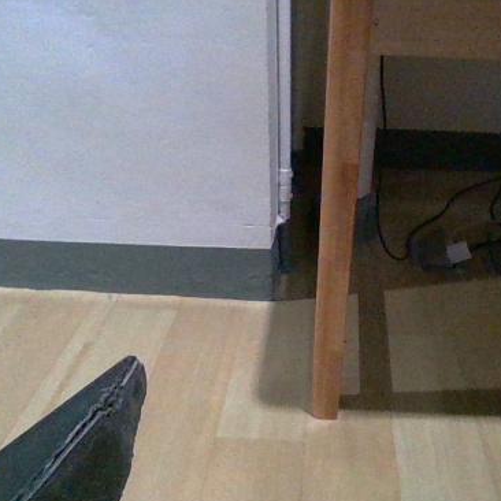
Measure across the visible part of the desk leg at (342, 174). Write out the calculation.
Real span ≈ 3.8 cm
Opposite edges: (322, 173), (358, 175)
Span in the image = √((358 - 322)² + (175 - 173)²) = 36 px
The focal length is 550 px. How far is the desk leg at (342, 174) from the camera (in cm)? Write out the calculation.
Distance = focal length × real span / span in the image = 550 × 3.8 / 36 = 58.1 cm
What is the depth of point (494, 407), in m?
0.80
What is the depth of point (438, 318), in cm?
98.4
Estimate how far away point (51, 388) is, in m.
0.81
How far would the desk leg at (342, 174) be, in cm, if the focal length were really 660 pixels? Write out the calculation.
Distance = focal length × real span / span in the image = 660 × 3.8 / 36 = 69.7 cm
